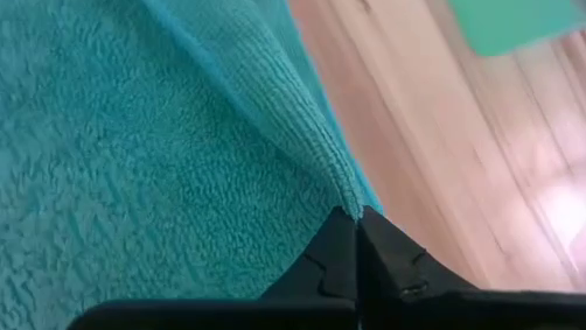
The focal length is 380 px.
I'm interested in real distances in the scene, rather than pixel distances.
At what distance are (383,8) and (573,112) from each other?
204mm

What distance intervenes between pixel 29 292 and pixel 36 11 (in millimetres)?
89

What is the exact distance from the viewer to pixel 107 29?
0.136 meters

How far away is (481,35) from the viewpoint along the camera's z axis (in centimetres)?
25.2

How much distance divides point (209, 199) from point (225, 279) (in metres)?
0.029

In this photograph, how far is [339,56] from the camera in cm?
19.1

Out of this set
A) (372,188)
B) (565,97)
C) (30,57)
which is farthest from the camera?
(565,97)

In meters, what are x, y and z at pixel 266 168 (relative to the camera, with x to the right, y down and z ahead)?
(-0.010, 0.001, 0.148)

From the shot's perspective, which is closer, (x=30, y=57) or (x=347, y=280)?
(x=347, y=280)

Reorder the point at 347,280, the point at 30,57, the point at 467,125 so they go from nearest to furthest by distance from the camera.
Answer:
the point at 347,280, the point at 30,57, the point at 467,125

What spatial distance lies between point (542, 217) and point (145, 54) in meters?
0.257

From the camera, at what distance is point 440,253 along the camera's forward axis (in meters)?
0.196

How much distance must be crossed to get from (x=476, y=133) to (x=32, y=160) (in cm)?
22.5

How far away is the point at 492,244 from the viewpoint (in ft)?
0.710

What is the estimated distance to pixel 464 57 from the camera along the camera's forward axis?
24.0 centimetres

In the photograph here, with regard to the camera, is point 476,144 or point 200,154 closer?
point 200,154

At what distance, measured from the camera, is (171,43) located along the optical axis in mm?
145

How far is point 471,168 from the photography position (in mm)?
221

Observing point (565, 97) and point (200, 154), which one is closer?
point (200, 154)

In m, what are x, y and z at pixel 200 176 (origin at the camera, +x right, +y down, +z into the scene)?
(-0.034, 0.004, 0.141)

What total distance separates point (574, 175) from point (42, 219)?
33.2 centimetres

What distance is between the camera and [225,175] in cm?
14.4

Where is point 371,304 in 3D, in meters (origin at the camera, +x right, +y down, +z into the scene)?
(0.016, 0.028, 0.077)
